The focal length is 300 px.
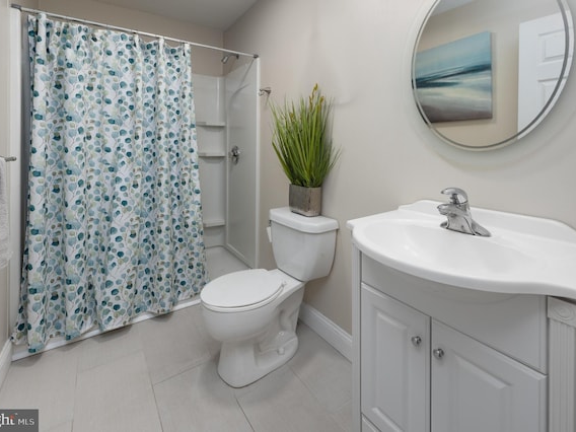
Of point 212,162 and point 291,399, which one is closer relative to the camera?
point 291,399

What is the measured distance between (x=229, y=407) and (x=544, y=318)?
4.22ft

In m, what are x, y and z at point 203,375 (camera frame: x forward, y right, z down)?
(1.57, -0.44, 0.84)

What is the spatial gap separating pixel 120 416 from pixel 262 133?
6.55ft

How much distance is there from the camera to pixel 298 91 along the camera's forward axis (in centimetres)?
195

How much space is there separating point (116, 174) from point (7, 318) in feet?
3.21

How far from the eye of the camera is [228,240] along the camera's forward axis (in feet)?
10.6

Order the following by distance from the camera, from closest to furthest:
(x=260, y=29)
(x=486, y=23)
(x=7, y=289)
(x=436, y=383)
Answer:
(x=436, y=383), (x=486, y=23), (x=7, y=289), (x=260, y=29)

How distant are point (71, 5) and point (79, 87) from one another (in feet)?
4.09

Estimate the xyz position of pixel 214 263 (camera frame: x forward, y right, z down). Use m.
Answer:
(3.02, -0.74, 0.48)

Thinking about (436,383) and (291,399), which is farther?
(291,399)

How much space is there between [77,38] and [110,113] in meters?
0.42

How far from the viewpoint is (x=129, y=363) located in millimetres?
1657

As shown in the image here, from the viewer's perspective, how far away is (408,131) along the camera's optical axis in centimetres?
129

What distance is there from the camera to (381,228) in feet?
3.51

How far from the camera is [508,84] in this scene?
972 millimetres

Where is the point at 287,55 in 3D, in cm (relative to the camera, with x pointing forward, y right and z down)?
(205, 0, -111)

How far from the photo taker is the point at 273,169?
2303mm

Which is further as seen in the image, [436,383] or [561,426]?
[436,383]

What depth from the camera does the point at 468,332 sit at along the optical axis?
764mm

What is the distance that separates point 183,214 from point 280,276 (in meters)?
0.92

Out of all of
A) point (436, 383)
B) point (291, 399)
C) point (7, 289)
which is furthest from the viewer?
point (7, 289)

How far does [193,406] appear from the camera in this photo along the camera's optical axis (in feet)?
4.52
